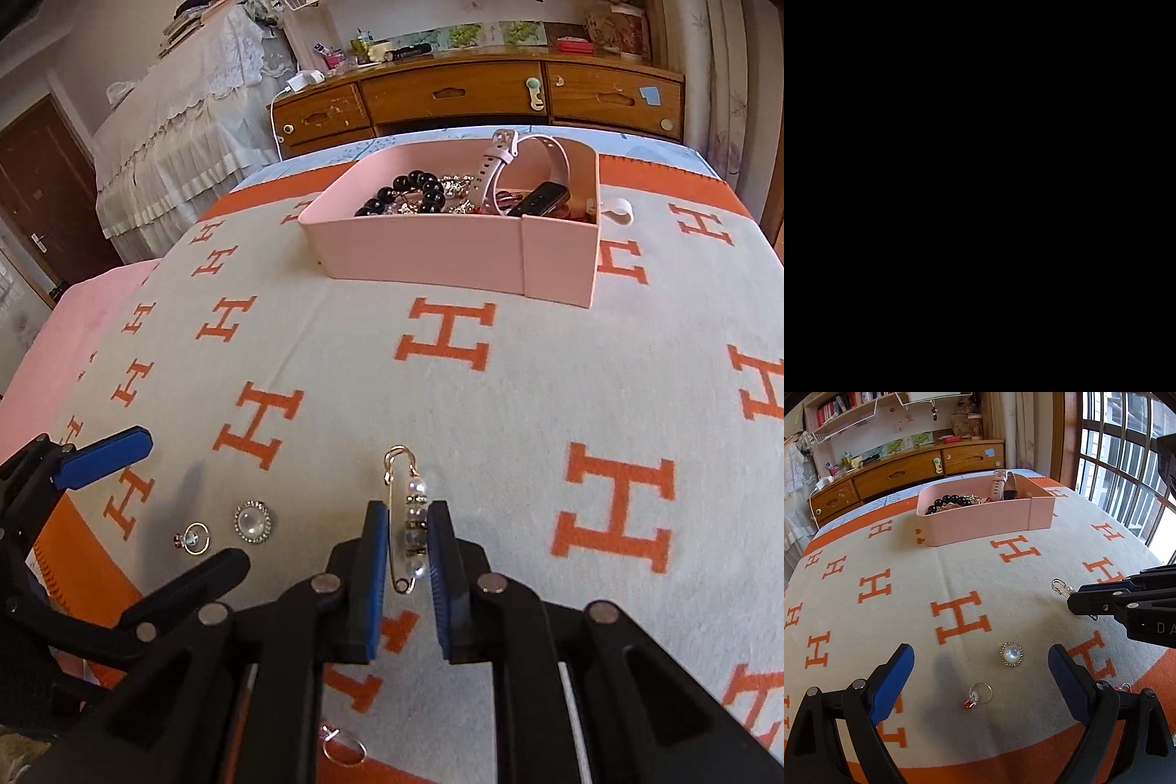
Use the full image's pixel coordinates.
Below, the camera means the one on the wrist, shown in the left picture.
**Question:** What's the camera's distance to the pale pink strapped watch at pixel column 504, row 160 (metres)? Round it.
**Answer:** 0.17 m

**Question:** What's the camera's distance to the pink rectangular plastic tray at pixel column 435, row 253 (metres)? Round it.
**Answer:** 0.18 m

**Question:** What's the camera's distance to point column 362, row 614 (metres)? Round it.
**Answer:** 0.07 m

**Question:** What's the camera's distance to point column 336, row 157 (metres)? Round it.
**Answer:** 0.42 m

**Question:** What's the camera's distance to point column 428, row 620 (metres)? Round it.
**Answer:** 0.11 m

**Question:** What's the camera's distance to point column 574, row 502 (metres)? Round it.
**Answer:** 0.12 m

